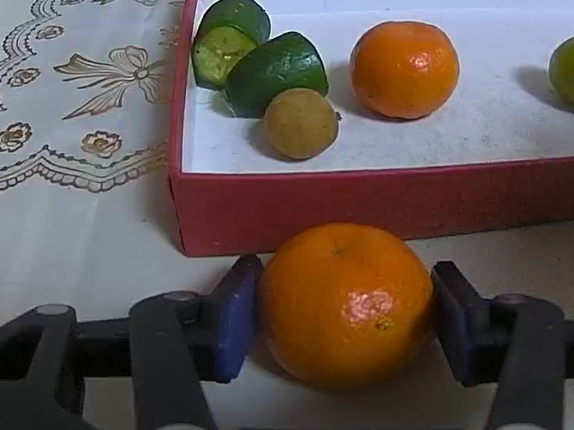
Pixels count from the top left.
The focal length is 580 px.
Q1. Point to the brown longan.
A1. <301, 122>

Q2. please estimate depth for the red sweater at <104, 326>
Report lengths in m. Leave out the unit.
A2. Red sweater not found.

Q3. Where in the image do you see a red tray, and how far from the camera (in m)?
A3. <446, 196>, 0.175 metres

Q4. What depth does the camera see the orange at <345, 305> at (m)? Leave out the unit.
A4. 0.121

